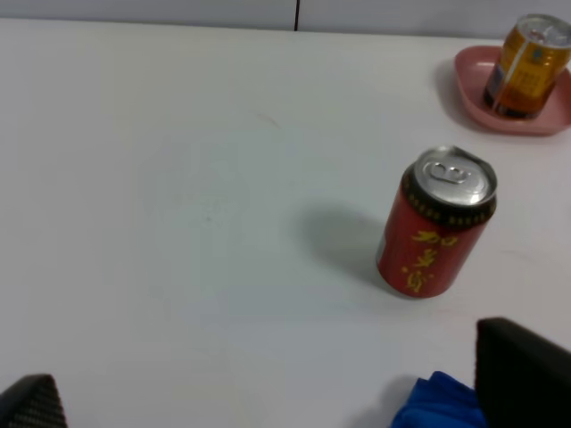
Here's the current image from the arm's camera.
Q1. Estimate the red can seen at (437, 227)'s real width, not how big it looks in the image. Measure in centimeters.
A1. 6.3 cm

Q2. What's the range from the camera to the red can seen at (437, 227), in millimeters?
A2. 374 mm

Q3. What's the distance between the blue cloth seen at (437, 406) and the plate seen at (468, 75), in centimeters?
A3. 43.4 cm

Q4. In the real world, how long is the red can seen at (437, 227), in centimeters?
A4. 12.6 cm

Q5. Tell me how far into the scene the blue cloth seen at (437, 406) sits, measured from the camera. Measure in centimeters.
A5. 36.6 cm

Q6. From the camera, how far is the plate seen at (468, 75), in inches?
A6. 26.0 in

